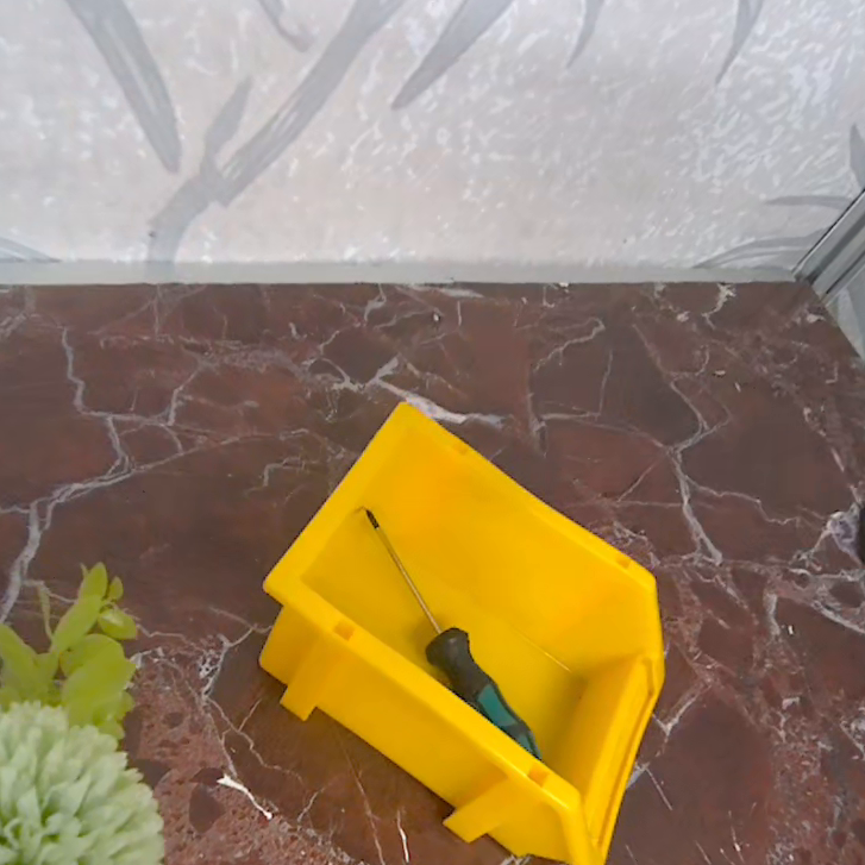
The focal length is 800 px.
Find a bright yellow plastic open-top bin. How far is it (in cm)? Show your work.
Pixel: (550, 601)
Endpoints: (305, 529), (634, 759)
Size in pixels = sqrt((634 - 305)**2 + (759 - 529)**2) = 401 px
Actual size ~ 18.1 cm
Depth = focal length * actual size / size in pixels = 800 * 18.1 / 401 = 36.1 cm
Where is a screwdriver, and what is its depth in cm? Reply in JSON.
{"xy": [447, 651], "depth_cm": 38.4}
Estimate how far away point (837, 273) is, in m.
0.736
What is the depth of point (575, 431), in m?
0.521
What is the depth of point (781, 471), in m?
0.569
